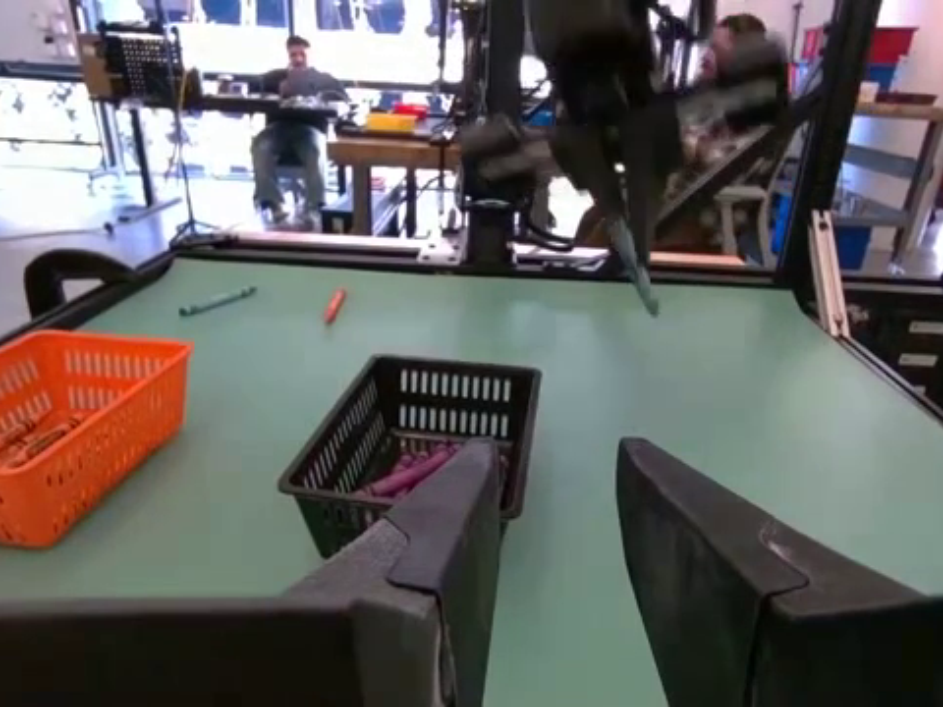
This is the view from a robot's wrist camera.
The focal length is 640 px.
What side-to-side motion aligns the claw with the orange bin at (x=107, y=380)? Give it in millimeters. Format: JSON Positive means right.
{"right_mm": -279}
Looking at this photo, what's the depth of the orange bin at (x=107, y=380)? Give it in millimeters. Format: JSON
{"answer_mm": 431}
